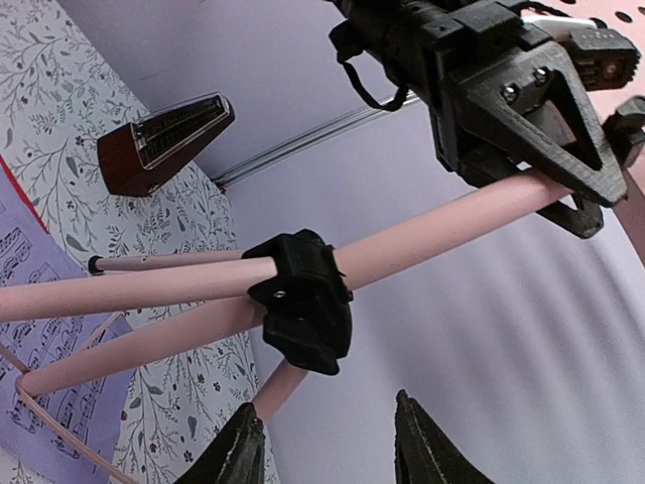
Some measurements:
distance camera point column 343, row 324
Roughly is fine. about 13 centimetres
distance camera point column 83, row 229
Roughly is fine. about 34 centimetres
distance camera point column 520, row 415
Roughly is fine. about 45 centimetres
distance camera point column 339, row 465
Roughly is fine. about 50 centimetres
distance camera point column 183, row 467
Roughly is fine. about 33 centimetres
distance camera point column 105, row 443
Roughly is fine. about 25 centimetres
